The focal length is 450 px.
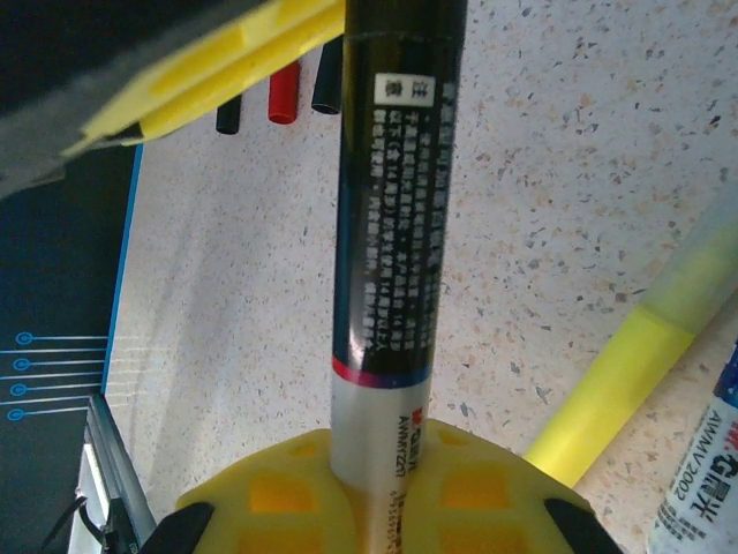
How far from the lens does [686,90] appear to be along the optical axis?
11.9 cm

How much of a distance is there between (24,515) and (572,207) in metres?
0.836

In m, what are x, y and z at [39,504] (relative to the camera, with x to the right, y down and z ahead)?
(-0.484, 0.327, 0.654)

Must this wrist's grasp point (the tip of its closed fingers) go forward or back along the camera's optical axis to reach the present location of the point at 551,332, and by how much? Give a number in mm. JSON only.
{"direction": "forward", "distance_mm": 50}

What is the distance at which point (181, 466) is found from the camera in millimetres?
372

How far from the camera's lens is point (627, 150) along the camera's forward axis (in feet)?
0.424

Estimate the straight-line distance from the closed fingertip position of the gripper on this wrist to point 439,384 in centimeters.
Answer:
8.6

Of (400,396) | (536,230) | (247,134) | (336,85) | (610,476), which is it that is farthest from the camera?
(247,134)

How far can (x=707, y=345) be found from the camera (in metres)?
0.112

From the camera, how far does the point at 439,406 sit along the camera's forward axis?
17.5 cm

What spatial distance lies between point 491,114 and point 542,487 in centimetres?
13.8

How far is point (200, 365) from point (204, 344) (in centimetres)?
1.8

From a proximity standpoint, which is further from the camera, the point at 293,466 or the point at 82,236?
the point at 82,236

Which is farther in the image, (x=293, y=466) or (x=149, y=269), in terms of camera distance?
(x=149, y=269)

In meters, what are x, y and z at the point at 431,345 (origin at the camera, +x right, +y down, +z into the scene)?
(0.009, 0.009, 0.066)

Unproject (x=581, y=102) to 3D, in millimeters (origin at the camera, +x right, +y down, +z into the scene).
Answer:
(66, -56, 141)

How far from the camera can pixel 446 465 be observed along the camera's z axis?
0.236 ft

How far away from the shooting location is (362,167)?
0.187 feet

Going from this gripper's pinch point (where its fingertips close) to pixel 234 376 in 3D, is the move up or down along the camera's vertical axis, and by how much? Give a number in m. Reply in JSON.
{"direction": "down", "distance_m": 0.031}

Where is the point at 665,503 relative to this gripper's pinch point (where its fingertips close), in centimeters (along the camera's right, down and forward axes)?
(6.7, 1.7, 1.0)

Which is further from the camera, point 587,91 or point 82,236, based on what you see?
point 82,236

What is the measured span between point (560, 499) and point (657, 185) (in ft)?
0.324

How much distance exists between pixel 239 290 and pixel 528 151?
22.3 centimetres

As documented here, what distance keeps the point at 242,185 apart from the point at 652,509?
0.962ft

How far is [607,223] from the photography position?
0.132m

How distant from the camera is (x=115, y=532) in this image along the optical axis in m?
0.466

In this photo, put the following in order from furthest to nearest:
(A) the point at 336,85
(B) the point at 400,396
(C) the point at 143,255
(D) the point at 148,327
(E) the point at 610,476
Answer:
(C) the point at 143,255 > (D) the point at 148,327 > (A) the point at 336,85 > (E) the point at 610,476 > (B) the point at 400,396
